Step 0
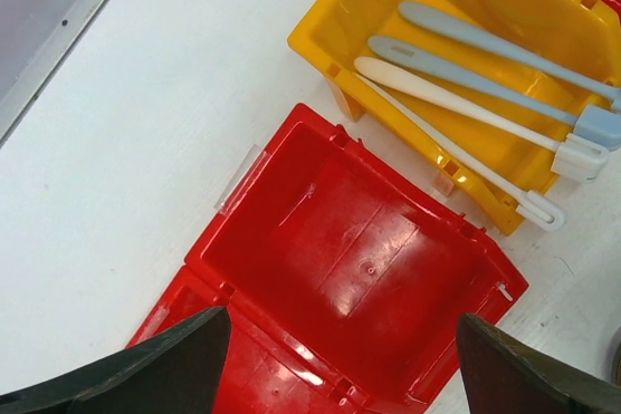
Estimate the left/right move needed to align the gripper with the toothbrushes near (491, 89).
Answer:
0.09 m to the right.
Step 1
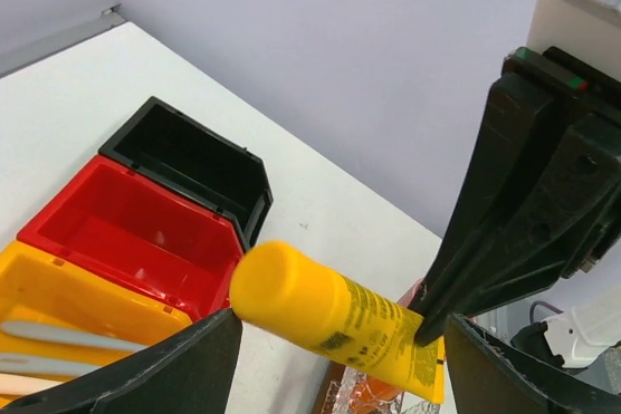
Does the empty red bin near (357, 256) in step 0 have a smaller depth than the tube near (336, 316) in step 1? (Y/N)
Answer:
N.
